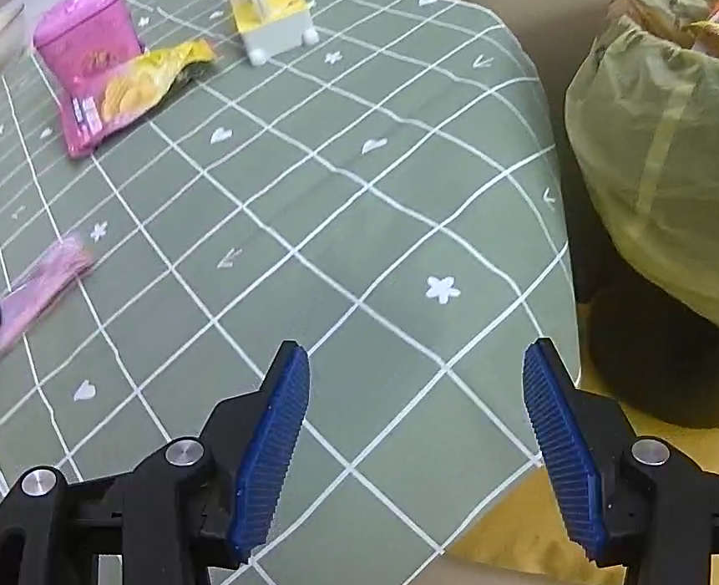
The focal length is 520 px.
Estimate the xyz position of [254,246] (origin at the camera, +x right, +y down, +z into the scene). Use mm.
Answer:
(-52, -22, 253)

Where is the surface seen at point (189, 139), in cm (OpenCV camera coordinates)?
(-11.6, -9.9, 32.2)

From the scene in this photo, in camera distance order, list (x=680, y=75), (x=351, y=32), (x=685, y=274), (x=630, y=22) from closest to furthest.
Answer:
(x=680, y=75), (x=630, y=22), (x=685, y=274), (x=351, y=32)

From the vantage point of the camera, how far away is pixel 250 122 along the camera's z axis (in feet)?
1.037

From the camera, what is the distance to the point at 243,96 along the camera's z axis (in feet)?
1.104

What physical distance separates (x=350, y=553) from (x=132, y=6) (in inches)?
25.18

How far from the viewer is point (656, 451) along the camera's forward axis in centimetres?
7.4

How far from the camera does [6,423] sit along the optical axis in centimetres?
22.5

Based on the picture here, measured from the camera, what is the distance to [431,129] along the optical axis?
0.881 feet

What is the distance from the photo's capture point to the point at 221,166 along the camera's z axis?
29.6 centimetres

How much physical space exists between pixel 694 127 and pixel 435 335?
0.143 m

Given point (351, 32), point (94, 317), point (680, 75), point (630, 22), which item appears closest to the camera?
point (680, 75)

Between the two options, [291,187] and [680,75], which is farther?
[291,187]

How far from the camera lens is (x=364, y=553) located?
0.532 ft

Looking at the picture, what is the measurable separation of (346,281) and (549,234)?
0.101 metres

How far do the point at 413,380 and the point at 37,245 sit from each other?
0.885ft

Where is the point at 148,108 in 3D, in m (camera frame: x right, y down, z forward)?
(-0.160, -0.130, 0.342)

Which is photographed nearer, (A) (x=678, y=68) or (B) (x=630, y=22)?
(A) (x=678, y=68)

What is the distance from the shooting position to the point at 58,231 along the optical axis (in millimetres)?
303

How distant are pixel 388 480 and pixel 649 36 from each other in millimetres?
222

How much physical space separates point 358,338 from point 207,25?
37.5 cm

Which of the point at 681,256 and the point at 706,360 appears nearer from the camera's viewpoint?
the point at 681,256

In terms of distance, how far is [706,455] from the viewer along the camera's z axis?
0.319m
